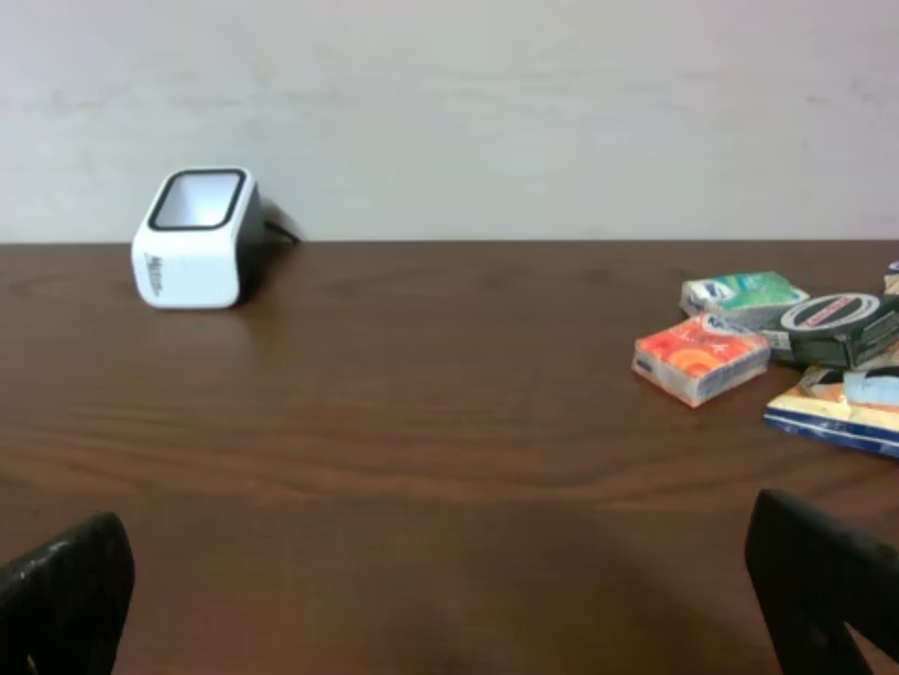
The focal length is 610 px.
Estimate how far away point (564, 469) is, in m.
0.338
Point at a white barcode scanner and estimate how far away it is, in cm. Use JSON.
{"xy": [197, 240], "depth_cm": 48.3}
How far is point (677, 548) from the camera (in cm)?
28.9
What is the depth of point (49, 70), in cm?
55.9
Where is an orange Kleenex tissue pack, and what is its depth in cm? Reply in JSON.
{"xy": [705, 355], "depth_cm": 37.8}
